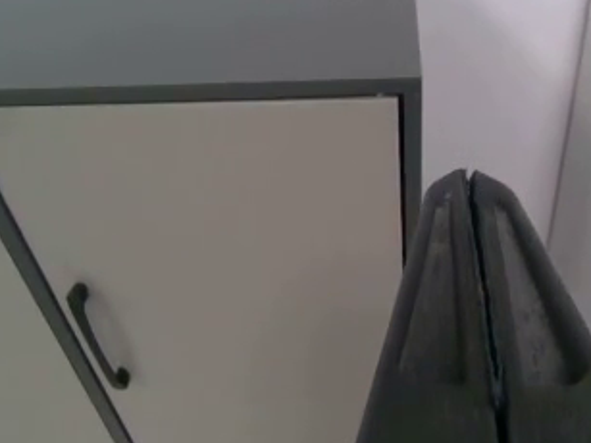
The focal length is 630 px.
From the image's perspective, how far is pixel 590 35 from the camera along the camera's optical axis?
0.515m

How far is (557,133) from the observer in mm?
599

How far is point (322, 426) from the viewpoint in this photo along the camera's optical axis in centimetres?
49.0

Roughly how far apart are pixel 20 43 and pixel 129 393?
9.75 inches

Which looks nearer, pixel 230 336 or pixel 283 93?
pixel 283 93

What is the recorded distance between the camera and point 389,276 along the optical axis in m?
0.375

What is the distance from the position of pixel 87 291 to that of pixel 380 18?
241mm

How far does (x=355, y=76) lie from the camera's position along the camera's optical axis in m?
0.304

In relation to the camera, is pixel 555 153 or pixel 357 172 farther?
pixel 555 153

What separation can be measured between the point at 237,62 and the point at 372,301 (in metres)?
0.161

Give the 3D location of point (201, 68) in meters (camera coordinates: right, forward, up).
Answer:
(-0.045, 0.332, 0.076)

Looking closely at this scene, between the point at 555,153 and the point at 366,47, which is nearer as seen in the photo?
the point at 366,47

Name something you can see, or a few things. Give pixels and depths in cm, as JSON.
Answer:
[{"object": "dark cabinet", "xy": [112, 8], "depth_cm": 41.1}]

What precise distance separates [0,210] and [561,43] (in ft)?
1.475

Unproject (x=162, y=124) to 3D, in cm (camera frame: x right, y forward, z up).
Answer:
(-6.3, 33.3, 4.8)

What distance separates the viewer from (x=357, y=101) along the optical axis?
12.06 inches

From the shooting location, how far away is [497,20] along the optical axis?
0.536 meters

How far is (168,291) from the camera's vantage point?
411 millimetres
